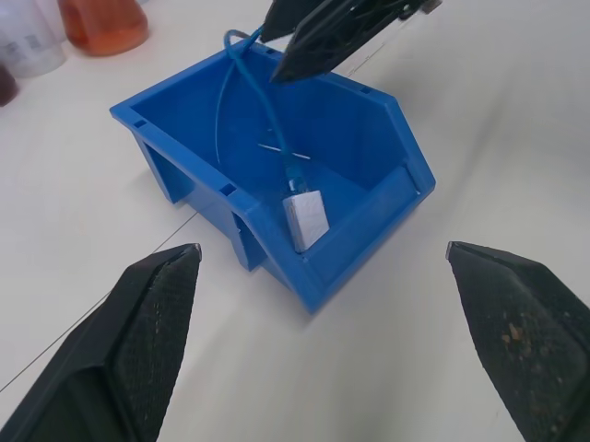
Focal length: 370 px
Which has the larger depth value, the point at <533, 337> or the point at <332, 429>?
point at <332, 429>
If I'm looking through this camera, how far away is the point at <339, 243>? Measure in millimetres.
196
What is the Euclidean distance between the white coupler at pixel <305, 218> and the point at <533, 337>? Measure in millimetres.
155
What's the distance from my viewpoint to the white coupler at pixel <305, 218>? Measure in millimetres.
215
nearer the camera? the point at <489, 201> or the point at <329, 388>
point at <329, 388>
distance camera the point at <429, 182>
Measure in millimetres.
224
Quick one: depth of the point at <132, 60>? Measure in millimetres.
445
